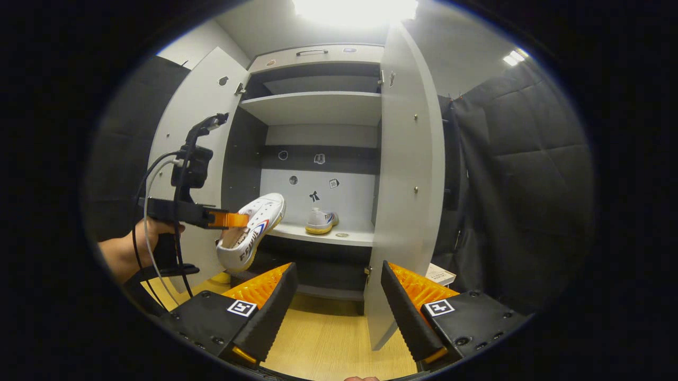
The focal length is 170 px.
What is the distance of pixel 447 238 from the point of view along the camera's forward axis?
0.917 metres

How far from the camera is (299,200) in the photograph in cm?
69.9

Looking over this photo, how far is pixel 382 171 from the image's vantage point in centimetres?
38.6

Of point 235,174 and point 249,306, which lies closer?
point 249,306

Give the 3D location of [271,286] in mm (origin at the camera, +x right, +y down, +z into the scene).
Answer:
(-49, 74, 97)

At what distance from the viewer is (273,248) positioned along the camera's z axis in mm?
662

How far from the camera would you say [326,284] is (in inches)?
17.28

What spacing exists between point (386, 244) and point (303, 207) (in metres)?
0.488

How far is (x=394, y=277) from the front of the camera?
0.110m

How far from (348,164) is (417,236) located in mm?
553

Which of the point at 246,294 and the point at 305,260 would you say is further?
the point at 305,260

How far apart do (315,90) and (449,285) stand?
1.448 meters

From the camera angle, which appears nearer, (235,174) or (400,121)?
(400,121)

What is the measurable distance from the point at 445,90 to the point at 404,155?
131.8 cm

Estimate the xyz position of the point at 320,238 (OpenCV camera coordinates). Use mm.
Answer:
(-52, 133, 431)

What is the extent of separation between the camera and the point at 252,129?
556 mm

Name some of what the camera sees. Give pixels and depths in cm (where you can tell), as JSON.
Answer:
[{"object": "small flat box", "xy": [440, 273], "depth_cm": 60.0}, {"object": "wooden floor", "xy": [328, 338]}]

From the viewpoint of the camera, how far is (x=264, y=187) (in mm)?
699
